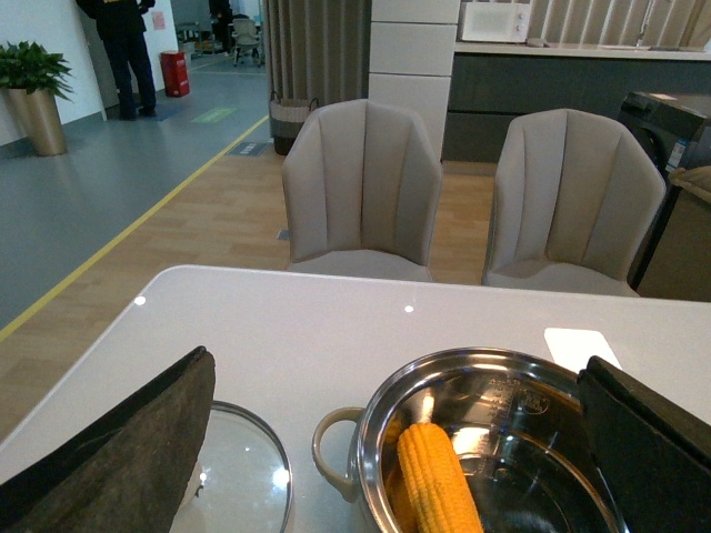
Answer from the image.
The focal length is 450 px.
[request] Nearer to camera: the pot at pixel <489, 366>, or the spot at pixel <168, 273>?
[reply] pot at pixel <489, 366>
